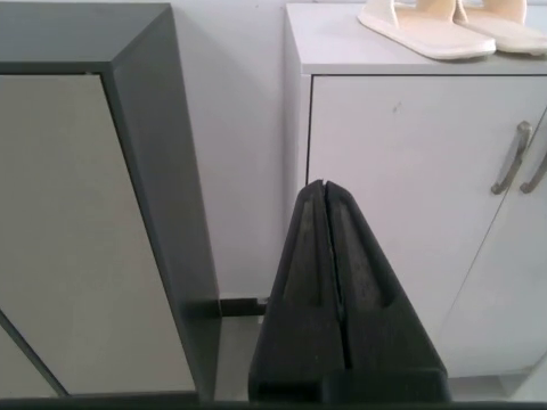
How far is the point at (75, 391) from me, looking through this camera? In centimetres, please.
69.3
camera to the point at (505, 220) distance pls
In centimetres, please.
47.4
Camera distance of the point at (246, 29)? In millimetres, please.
612
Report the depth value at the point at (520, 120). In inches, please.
15.3
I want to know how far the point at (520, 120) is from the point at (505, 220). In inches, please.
5.8
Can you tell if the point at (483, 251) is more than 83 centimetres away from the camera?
No.
